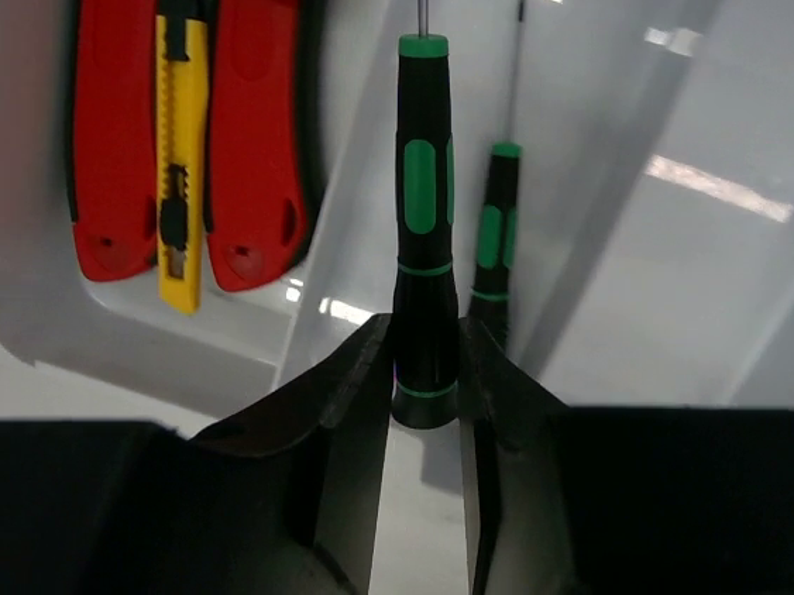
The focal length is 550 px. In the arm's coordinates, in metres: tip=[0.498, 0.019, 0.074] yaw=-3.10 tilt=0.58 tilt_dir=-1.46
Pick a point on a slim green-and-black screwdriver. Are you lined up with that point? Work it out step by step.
Slim green-and-black screwdriver: at (426, 306)
Where the gripper would land: (424, 328)
Offset right in the image ≈ 0.003 m
Offset up in the image ≈ 0.014 m
Image right, in the arm's axes = (cos(yaw), sin(yaw)) = (cos(-3.10), sin(-3.10)) = (-0.999, -0.042)
Image up, in the arm's axes = (-sin(yaw), cos(yaw)) = (0.042, -0.999)
Move = offset right · image right + offset up · image up = 0.003 · (-0.999, -0.042) + 0.014 · (0.042, -0.999) = (-0.002, -0.014) m
Goal = tip + move = (0.498, 0.019) + (-0.002, -0.014) = (0.496, 0.005) m
Distance to move = √((-0.002)² + (-0.014)²) = 0.014 m
Lined up (within 0.02 m)? 0.014 < 0.02, so yes
